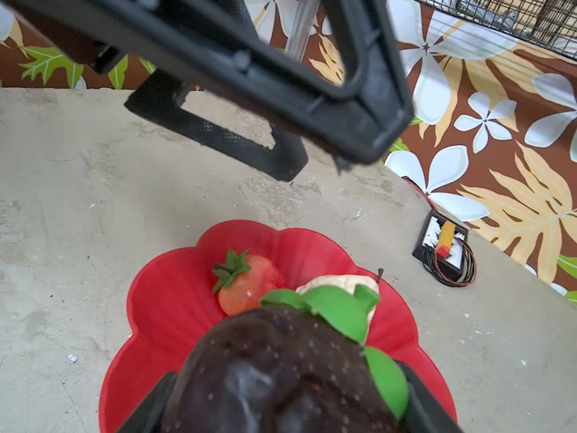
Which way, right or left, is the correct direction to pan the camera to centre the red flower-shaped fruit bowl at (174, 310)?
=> left
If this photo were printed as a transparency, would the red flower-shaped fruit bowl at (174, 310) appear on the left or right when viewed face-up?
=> left
